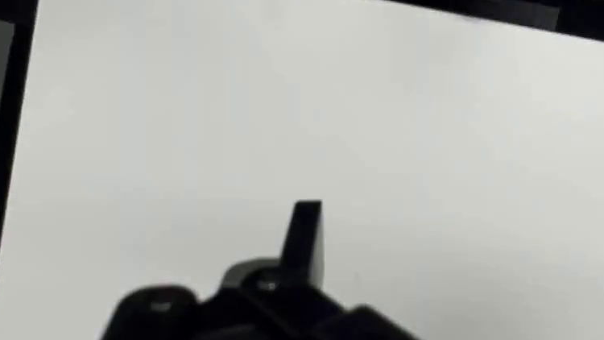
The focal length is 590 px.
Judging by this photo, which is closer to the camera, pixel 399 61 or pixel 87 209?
pixel 399 61

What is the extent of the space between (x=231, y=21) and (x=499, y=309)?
1.197ft

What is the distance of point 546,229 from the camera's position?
531 mm

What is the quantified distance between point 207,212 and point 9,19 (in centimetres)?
94.0

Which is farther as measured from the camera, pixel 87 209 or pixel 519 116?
pixel 87 209

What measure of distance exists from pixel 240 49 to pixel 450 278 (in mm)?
288

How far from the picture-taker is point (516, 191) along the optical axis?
1.738 ft

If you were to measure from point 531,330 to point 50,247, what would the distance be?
1.504 ft

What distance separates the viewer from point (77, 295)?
59.5 cm

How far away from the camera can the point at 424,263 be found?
0.552m

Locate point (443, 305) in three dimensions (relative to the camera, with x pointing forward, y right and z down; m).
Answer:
(0.554, 0.135, 0.129)

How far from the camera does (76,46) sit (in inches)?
21.87

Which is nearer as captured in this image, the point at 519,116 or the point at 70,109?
the point at 519,116

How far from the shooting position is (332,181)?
0.549 metres

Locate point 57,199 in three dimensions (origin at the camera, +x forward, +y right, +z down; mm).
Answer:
(576, -223, 27)

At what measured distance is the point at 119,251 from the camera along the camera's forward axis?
584mm

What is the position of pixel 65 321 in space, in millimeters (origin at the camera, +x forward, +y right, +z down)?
(595, -222, 144)

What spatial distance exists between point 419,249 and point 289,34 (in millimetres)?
232

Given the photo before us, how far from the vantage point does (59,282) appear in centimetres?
58.7

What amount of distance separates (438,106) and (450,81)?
0.081ft

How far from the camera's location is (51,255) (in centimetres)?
58.3
